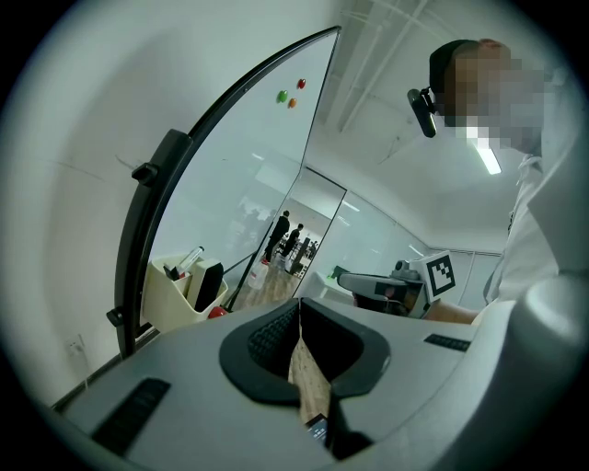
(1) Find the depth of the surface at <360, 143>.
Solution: Approximately 2241 mm.
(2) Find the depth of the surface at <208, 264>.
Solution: Approximately 199 mm.
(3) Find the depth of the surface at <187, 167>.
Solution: Approximately 146 mm.
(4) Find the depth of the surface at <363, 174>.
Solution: Approximately 2335 mm.
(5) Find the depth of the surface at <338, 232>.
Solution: Approximately 2306 mm.
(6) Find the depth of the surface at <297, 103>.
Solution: Approximately 334 mm.
